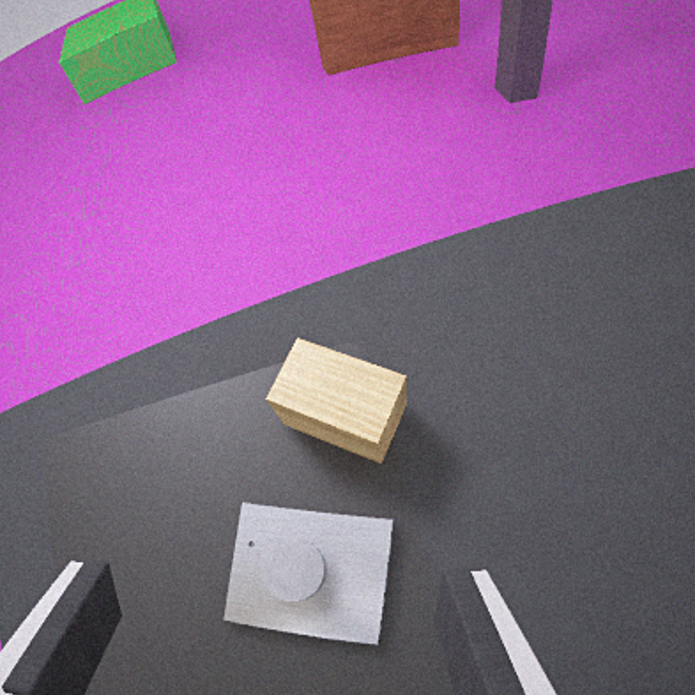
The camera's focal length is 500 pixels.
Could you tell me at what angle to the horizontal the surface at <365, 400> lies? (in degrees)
Approx. 0°.
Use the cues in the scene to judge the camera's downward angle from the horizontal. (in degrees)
Approx. 63°.
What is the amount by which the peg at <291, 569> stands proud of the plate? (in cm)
Approx. 1.3 centimetres.
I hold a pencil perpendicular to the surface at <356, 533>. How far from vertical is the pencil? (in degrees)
Approx. 0°.
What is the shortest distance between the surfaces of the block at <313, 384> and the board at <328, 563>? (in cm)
Approx. 3.8 centimetres.
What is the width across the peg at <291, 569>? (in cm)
Approx. 4.0 centimetres.
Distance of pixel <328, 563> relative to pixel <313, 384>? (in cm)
Approx. 11.3 centimetres.
